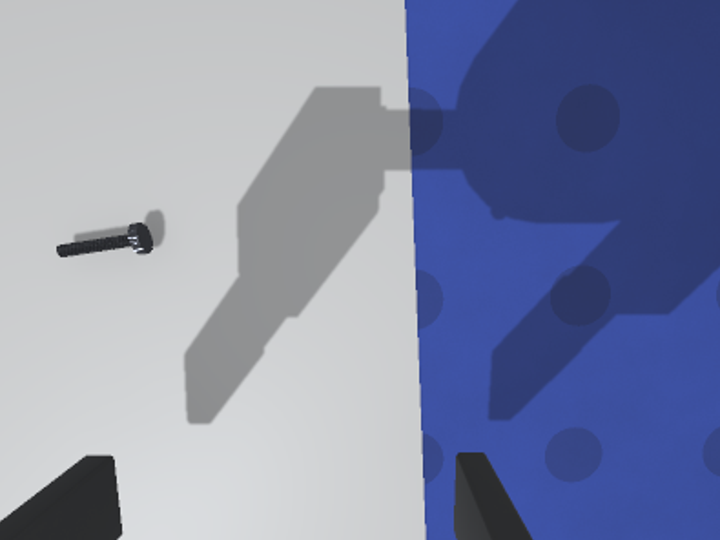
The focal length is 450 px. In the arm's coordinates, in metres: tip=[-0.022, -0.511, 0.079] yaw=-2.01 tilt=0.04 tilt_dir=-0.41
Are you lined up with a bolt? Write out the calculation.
Bolt: pixel (112, 243)
Spot straight below the gripper: (304, 445)
Gap right in the image ≈ -0.056 m
Gap up in the image ≈ 0.068 m
Image right, in the arm's axes = (cos(yaw), sin(yaw)) = (cos(-2.01), sin(-2.01)) = (-0.425, -0.905)
Image up, in the arm's axes = (-sin(yaw), cos(yaw)) = (0.905, -0.425)
Move = gap right × image right + gap up × image up = -0.056 × (-0.425, -0.905) + 0.068 × (0.905, -0.425) = (0.085, 0.022) m
Goal = tip + move = (-0.022, -0.511) + (0.085, 0.022) = (0.063, -0.489) m
Distance to move = √(0.085² + 0.022²) = 0.088 m
Lined up (within 0.02 m)? 0.088 ≥ 0.02, so no
